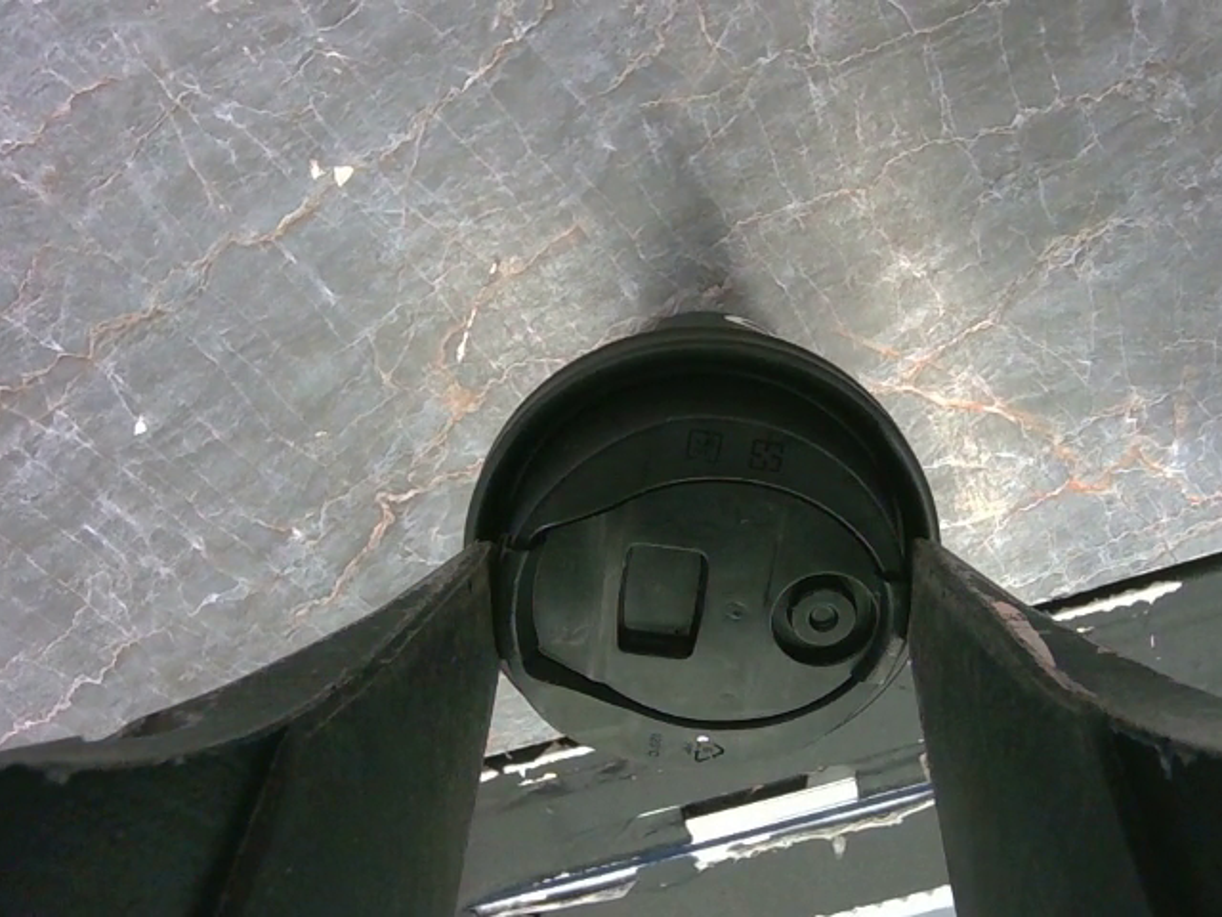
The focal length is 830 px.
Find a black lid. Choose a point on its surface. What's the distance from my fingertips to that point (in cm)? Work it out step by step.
Where the fingertips would meet: pixel (705, 564), depth ≈ 14.9 cm
Black lid: pixel (705, 501), depth ≈ 13.6 cm
Forward = object depth - fingertip depth = 13.6 - 14.9 = -1.3 cm
Right of the fingertips ≈ 0.0 cm
Down from the fingertips ≈ -1.2 cm
Straight-line distance = √(forward² + right² + down²) = √((-1.3)² + 0.0² + (-1.2)²) = 1.8 cm
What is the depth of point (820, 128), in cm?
23.4
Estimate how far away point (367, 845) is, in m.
0.088
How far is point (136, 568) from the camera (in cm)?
28.6
